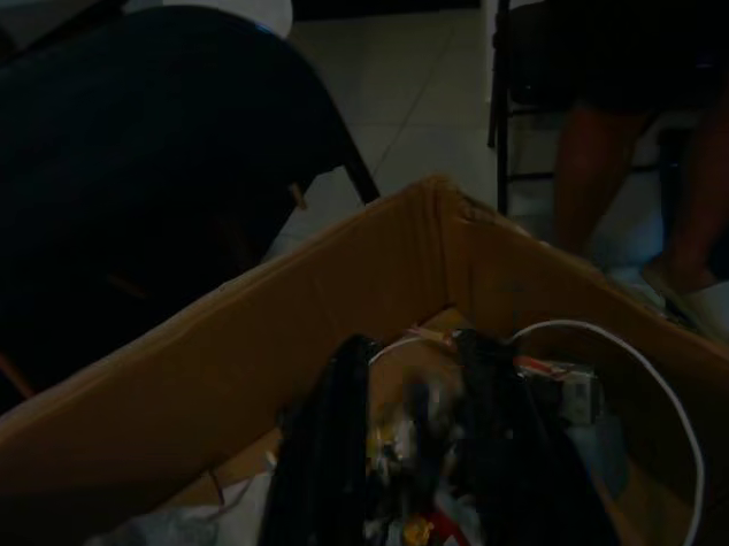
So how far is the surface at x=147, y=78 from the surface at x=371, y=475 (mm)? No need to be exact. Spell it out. three hundred eighty-three millimetres
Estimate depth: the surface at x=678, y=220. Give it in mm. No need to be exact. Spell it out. eight hundred ninety-five millimetres
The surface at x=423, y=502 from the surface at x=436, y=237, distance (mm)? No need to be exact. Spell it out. two hundred five millimetres
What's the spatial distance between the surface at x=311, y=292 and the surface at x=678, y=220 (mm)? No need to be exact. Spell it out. eight hundred fifty-three millimetres
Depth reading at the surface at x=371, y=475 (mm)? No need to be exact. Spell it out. three hundred forty-five millimetres
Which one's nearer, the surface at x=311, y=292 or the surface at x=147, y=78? the surface at x=311, y=292
